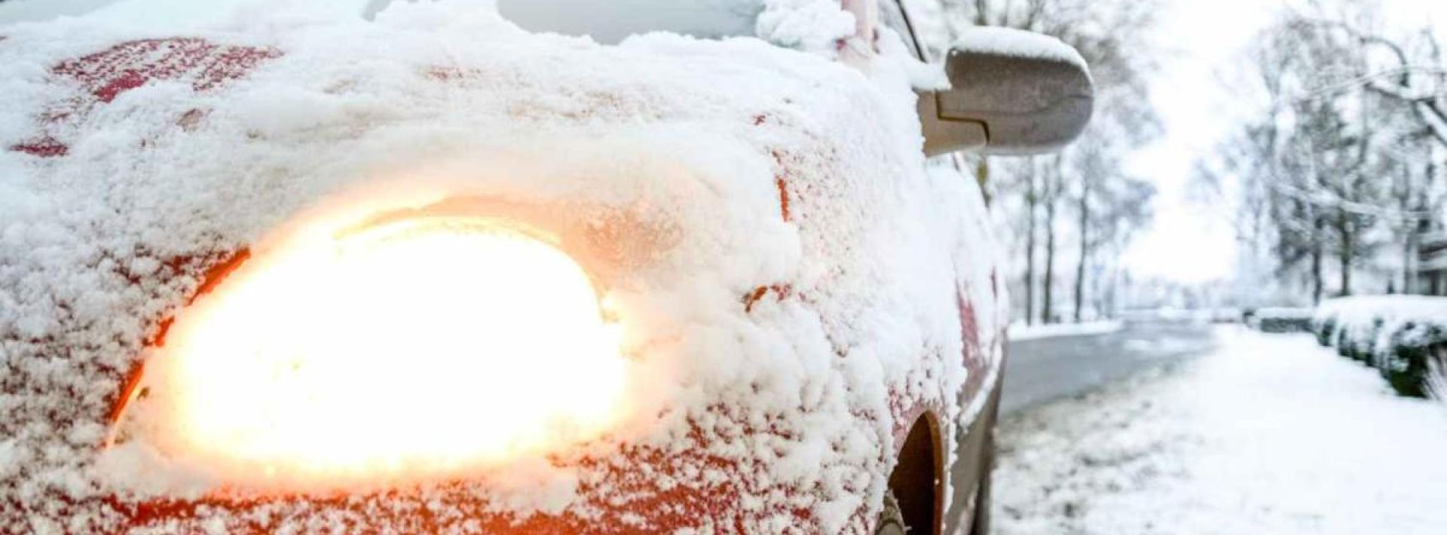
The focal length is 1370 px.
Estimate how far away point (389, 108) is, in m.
1.25
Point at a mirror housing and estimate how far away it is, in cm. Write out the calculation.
Location: (1008, 96)
Endpoints: (919, 113), (1093, 80)
Apparent span = sqrt((1093 - 919)^2 + (113 - 80)^2) = 177 px
Physical span: about 23.2 cm
Distance from the camera = focal length * physical span / apparent span = 1370 * 23.2 / 177 = 179.6 cm
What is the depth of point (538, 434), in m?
1.07
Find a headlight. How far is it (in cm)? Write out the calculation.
Location: (386, 356)
Endpoints: (144, 386), (613, 330)
Apparent span = sqrt((613 - 144)^2 + (386 - 330)^2) = 472 px
Physical span: about 37.8 cm
Distance from the camera = focal length * physical span / apparent span = 1370 * 37.8 / 472 = 109.7 cm
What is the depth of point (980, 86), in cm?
177.4
